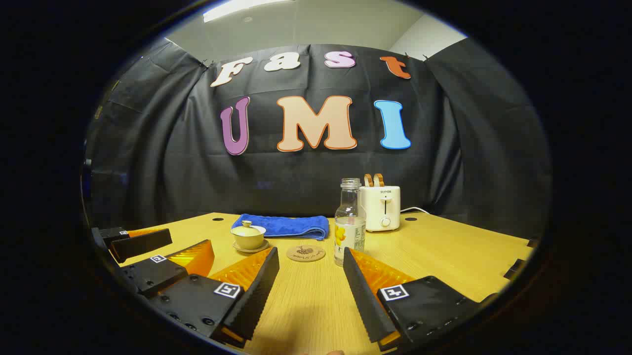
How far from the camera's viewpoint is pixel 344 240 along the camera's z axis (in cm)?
27.9

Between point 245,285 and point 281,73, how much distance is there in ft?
3.474

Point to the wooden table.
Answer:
(444, 256)

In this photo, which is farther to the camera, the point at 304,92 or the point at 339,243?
the point at 304,92

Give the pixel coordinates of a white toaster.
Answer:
(379, 207)

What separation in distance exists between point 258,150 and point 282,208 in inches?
13.65

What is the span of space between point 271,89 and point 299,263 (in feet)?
3.008

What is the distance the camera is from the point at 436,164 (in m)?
0.666

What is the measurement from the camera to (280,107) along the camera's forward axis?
2.321 feet

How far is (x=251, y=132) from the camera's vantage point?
724 millimetres

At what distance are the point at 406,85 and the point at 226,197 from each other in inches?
50.82

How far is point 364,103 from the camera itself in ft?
2.295

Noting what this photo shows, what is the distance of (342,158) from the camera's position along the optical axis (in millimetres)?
713

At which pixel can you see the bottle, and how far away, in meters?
[349, 223], 0.278 meters

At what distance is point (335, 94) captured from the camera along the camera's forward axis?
0.709m

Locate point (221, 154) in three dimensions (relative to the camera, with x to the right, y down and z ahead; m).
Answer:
(-0.503, -0.165, 0.712)

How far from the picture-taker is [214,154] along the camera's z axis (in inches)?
27.79

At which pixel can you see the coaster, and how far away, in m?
[305, 253], 0.348 m

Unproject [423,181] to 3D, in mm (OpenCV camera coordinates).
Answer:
(551, 0, 683)

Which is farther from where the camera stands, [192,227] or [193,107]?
[193,107]

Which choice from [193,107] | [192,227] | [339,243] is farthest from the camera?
[193,107]
